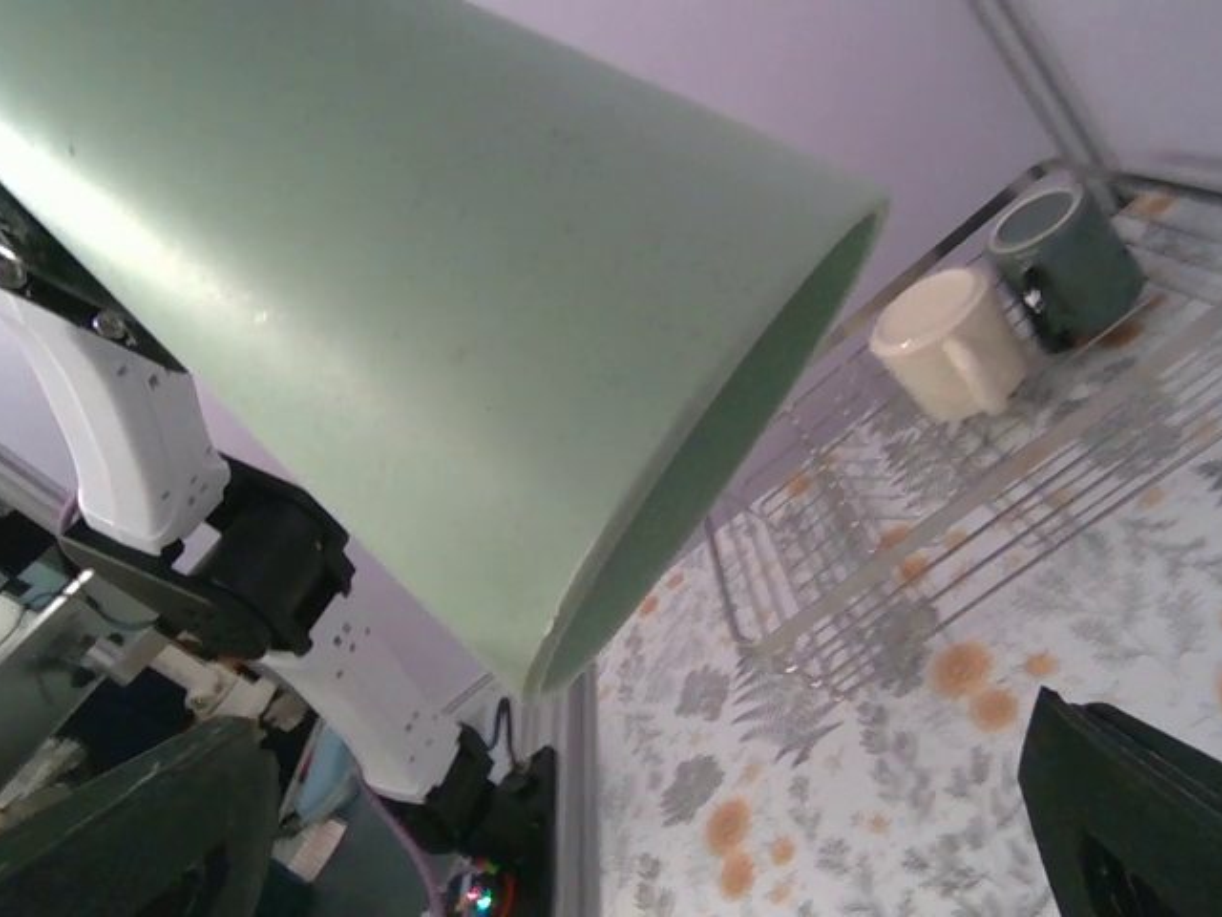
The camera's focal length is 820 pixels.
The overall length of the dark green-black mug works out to 11.8 cm.
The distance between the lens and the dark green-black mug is 59.3 cm.
